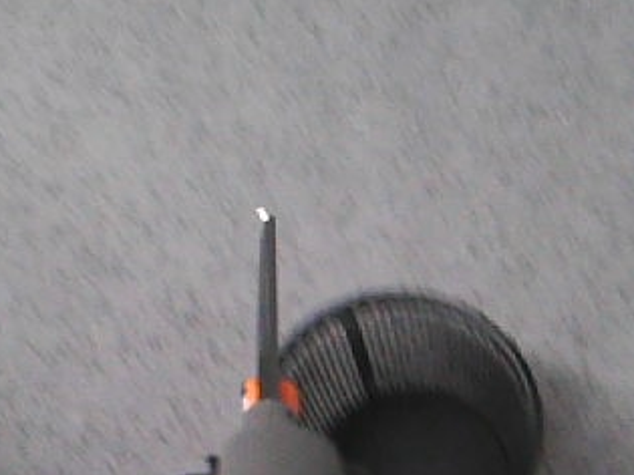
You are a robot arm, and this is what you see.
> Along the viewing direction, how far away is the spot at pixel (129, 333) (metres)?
0.442m
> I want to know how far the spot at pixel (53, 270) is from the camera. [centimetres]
46.3cm
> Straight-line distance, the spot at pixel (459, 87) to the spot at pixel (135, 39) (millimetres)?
173mm
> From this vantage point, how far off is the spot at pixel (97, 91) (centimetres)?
51.0cm
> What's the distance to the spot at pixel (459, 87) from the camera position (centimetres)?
47.4cm
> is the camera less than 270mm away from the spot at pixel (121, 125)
No
